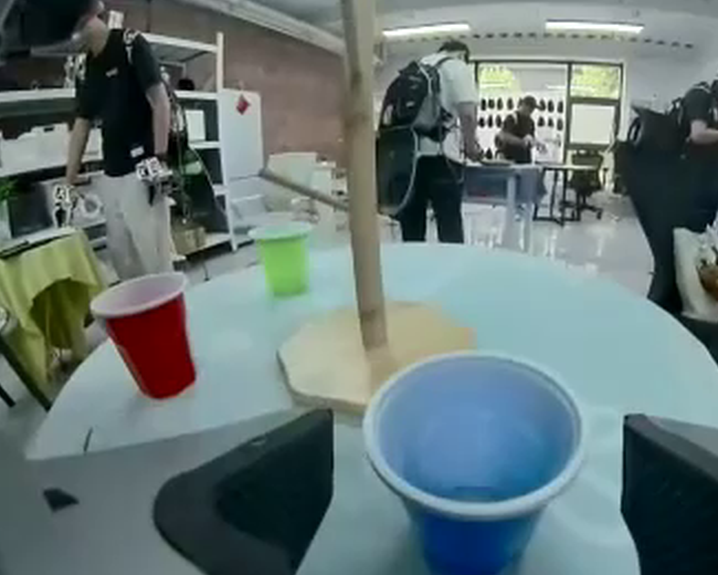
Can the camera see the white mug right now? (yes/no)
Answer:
no
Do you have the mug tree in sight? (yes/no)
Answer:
yes
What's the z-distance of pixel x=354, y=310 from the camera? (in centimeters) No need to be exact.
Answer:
34 cm
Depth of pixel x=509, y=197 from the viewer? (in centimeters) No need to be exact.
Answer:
182 cm
